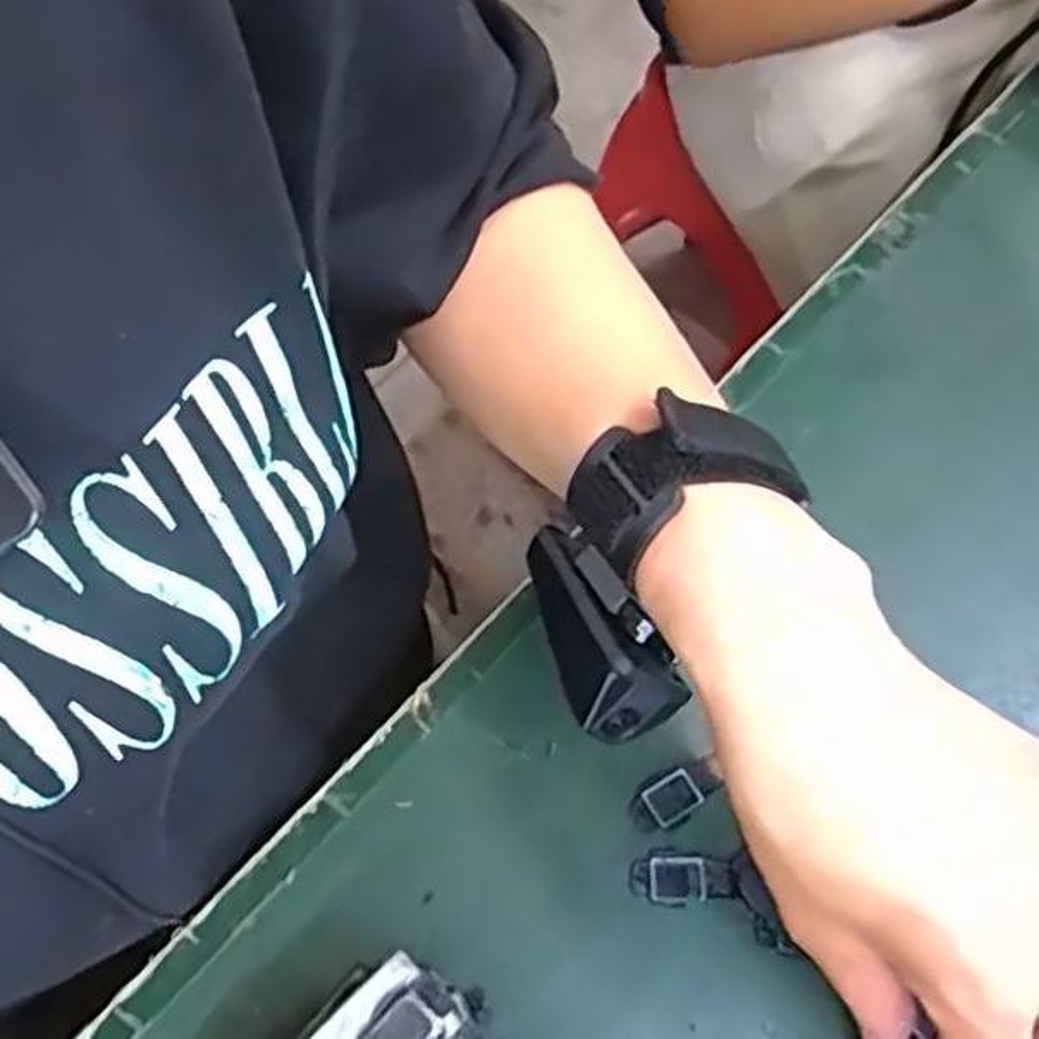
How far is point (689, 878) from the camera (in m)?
0.319
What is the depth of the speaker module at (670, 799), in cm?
33.4
